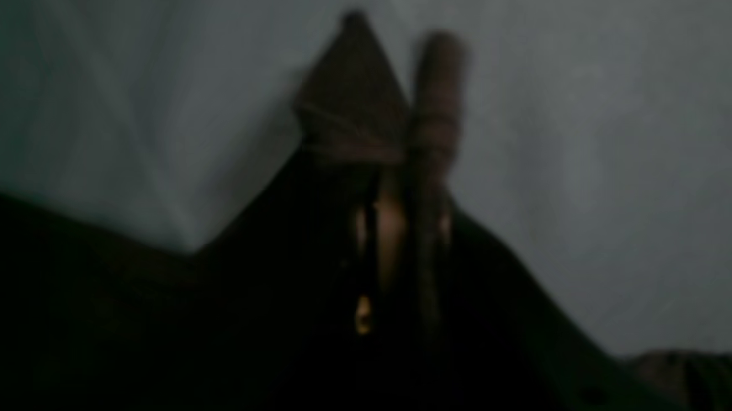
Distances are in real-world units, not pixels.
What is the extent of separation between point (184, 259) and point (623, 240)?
0.545 ft

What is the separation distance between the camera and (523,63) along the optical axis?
18.3 cm

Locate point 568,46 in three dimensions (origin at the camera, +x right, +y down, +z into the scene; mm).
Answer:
(81, -64, 180)

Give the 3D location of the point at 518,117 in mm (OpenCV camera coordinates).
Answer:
(61, -35, 179)

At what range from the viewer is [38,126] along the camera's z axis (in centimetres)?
22.8

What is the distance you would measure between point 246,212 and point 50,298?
0.079 meters

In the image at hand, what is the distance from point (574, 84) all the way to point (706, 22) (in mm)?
56

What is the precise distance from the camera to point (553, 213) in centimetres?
17.0

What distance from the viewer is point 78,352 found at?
17.5 centimetres

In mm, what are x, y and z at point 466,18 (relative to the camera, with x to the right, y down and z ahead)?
(42, -77, 191)

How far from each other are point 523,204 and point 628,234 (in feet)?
0.131

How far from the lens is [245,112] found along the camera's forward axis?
0.677 feet

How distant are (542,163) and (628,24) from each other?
0.066 metres

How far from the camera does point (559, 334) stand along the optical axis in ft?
0.213

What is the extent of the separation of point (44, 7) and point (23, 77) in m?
0.036

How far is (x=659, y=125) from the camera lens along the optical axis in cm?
16.7

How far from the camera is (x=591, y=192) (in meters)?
0.169

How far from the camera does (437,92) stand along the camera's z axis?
0.182 metres
